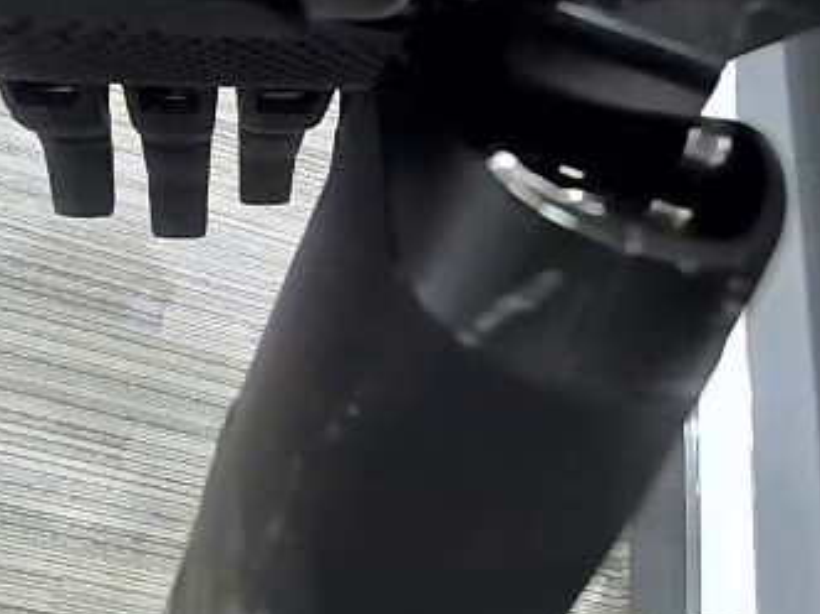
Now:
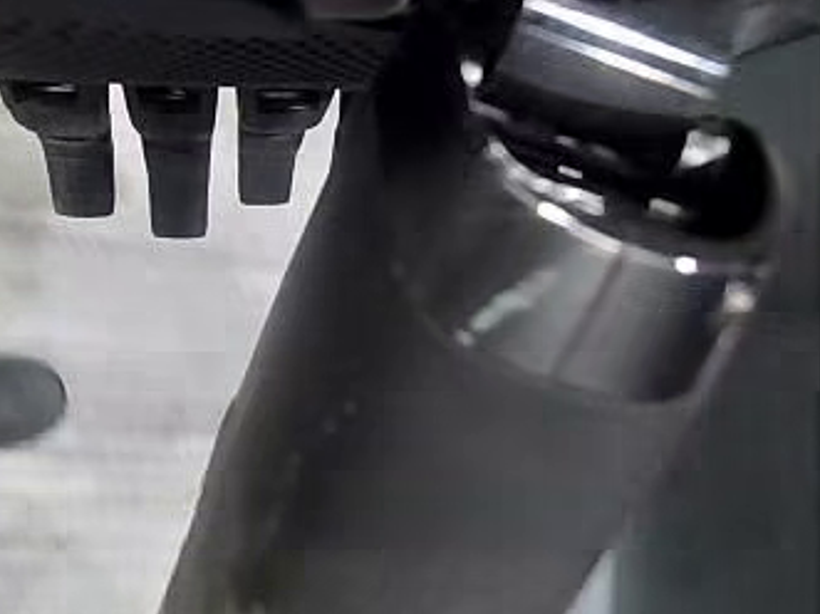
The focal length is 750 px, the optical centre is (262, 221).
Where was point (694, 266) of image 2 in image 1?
on the gripper
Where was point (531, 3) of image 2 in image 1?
moved
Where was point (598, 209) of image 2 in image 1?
on the gripper
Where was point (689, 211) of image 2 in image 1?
on the gripper
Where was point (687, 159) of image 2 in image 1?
on the gripper
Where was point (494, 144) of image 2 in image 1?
on the gripper
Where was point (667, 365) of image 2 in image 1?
on the gripper
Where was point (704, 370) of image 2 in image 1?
on the gripper
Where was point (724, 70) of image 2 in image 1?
on the gripper
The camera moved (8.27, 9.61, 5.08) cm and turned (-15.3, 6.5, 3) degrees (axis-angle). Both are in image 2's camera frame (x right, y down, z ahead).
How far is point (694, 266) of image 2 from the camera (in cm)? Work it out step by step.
Same point in image 1: it moves with the camera, so can't triangulate
Depth by eye ≈ 5.4 cm
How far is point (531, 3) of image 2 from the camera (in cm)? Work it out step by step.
Same point in image 1: it moved, so can't triangulate
Depth by eye ≈ 5.8 cm
